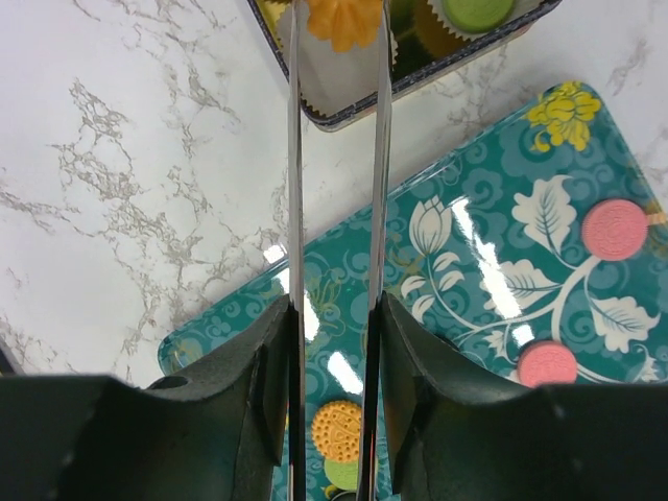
Query: Please say whether the green cookie seen at (474,16) appears left or right of the orange cookie seen at (335,428) in the photo.
a. left
b. right
Result: b.
Query: In the displayed image, does the green cookie seen at (474,16) lie down or up relative to the orange cookie seen at (335,428)?
a. up
b. down
Result: a.
